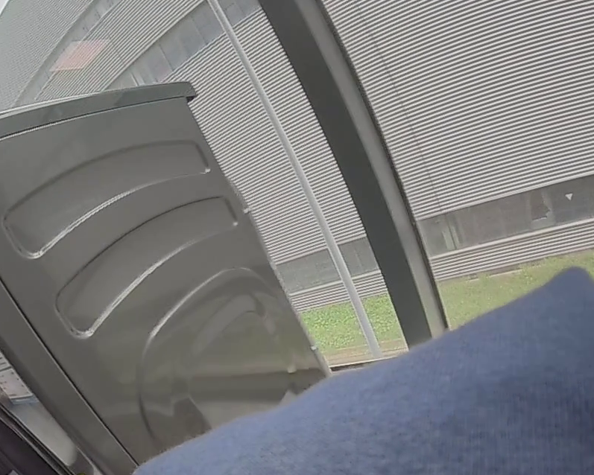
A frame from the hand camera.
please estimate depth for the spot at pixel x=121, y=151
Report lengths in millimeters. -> 413 mm
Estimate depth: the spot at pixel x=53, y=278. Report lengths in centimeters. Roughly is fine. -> 30 cm
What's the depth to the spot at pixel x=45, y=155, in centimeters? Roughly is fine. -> 33 cm
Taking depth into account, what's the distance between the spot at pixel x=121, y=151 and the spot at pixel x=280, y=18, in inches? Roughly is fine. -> 18 in
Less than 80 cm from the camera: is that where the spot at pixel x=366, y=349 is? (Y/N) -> N
